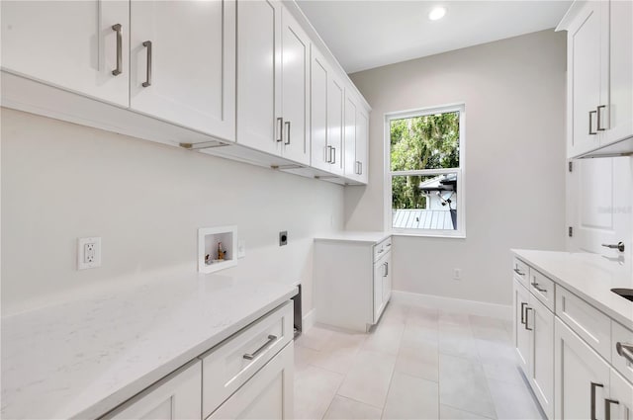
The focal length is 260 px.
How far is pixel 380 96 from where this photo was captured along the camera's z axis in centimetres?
338

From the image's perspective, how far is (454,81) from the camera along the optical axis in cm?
303

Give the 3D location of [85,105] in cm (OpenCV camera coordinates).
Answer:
(-71, -32, 81)

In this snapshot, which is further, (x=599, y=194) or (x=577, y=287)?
(x=599, y=194)

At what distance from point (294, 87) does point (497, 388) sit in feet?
7.76

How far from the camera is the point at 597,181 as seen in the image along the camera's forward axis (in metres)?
2.11

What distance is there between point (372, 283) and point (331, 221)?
3.16ft

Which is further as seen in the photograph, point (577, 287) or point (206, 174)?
point (206, 174)

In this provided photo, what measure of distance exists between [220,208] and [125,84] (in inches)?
34.0

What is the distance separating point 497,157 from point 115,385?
3444 millimetres

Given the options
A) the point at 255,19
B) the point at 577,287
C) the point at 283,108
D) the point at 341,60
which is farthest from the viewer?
the point at 341,60

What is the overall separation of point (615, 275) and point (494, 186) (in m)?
1.74

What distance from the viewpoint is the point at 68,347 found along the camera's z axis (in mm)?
645

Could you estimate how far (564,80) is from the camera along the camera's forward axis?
261 centimetres

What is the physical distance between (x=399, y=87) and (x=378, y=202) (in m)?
1.45

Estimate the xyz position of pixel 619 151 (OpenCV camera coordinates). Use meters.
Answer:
(1.82, -0.35, 1.58)

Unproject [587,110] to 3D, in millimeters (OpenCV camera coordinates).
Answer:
(1590, -587, 1547)

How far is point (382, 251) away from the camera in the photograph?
280 cm

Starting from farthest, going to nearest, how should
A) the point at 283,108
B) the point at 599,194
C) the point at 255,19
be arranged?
the point at 599,194
the point at 283,108
the point at 255,19

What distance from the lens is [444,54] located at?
10.00 feet

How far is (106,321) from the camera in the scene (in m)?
0.79

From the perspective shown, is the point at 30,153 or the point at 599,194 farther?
the point at 599,194

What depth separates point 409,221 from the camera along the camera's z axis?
3.35 metres
